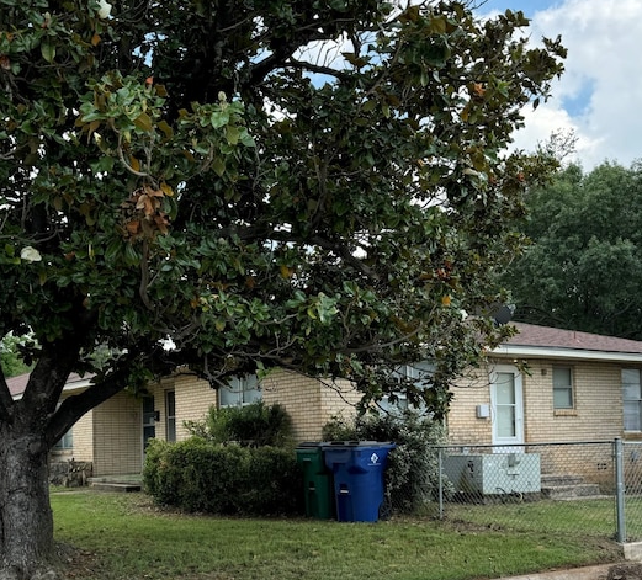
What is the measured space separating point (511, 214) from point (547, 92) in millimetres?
1851

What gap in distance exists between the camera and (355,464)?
42.0 feet

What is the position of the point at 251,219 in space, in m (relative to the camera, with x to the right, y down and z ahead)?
(-0.70, -0.71, 8.92)

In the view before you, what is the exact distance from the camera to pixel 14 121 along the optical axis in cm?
645

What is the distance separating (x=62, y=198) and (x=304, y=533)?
6446 millimetres

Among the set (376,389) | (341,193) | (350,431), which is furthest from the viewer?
(350,431)

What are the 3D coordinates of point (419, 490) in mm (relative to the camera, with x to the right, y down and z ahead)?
(1505, 3067, 13611)

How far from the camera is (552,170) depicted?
1093 cm

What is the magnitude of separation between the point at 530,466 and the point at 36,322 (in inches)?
432

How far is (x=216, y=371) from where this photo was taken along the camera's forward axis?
29.6 ft

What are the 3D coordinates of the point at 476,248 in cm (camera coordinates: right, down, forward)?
(182, -49, 1035)

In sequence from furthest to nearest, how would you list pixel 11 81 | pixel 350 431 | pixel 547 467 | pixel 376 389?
pixel 547 467 > pixel 350 431 > pixel 376 389 > pixel 11 81

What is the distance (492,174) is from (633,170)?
29.2 meters

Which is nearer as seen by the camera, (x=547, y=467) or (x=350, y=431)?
(x=350, y=431)

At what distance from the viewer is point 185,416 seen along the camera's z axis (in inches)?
799

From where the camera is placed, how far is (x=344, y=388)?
15.7m

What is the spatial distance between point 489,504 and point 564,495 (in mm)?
2367

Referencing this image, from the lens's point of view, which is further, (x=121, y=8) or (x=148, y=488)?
(x=148, y=488)

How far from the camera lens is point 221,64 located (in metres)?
8.24

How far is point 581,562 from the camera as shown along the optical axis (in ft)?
32.1

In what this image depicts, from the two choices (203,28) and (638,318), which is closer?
(203,28)

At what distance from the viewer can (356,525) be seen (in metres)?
12.2

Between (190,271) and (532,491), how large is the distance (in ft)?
36.1
